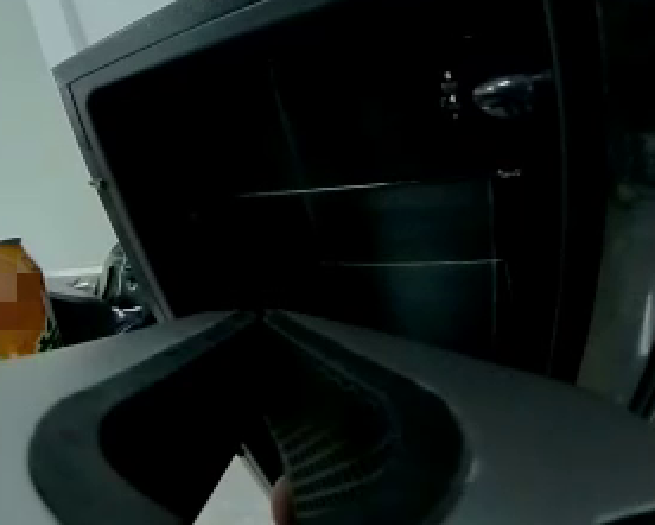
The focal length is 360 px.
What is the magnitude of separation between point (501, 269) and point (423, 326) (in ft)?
0.593

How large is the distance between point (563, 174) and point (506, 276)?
0.374 meters

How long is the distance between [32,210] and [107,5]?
2.694ft

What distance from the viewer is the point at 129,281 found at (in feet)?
2.883

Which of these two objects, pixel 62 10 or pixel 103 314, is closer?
pixel 103 314

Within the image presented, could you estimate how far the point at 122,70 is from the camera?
20.4cm

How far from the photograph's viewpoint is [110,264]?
0.885 metres

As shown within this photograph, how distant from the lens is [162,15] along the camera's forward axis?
0.557ft

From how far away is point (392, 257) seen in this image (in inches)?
22.88

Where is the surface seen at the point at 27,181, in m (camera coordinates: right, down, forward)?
(-0.943, -0.189, 0.890)

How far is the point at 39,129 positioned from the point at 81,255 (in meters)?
0.445

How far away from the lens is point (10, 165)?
85.9 cm

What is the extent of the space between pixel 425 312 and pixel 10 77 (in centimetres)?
118.4

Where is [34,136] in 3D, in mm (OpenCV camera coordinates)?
(-843, -305, 785)

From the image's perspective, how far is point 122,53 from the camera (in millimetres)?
195

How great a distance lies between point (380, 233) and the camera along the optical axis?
0.566 metres

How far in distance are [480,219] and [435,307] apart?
0.175 m

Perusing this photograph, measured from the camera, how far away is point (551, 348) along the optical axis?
23.4cm

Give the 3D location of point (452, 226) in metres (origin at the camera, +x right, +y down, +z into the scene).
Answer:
(0.185, -0.046, 0.537)
